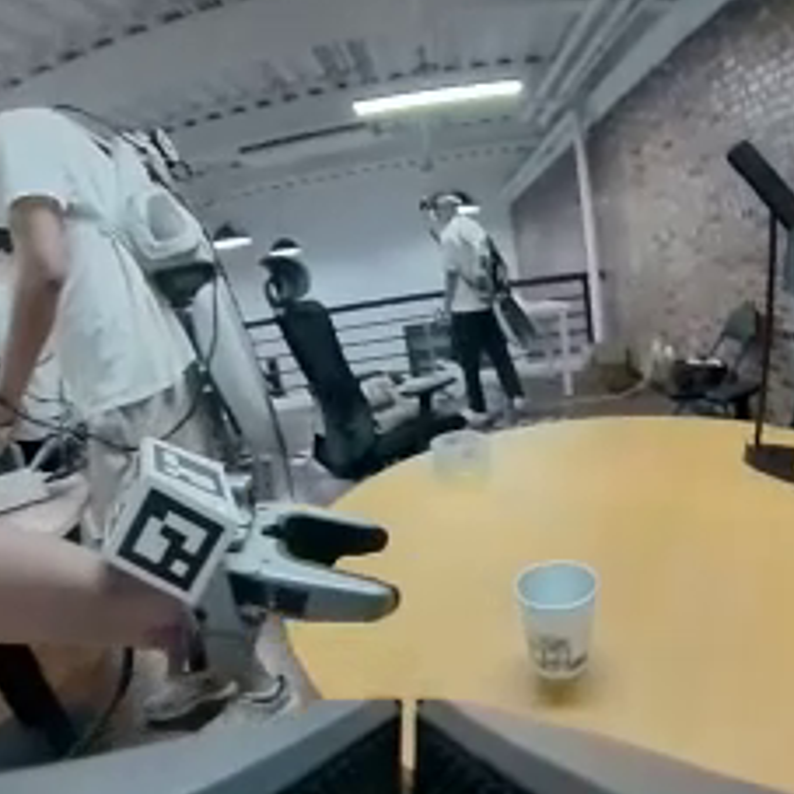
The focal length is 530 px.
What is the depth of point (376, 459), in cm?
189.9
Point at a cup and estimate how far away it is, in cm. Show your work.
Location: (554, 592)
Opposite edges: (556, 564), (556, 680)
Span in pixels = 680 - 564 = 116 px
Physical span ≈ 10.3 cm
Distance = focal length * physical span / span in pixels = 530 * 10.3 / 116 = 47.1 cm
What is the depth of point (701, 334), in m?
2.978
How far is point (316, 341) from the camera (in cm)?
177.7
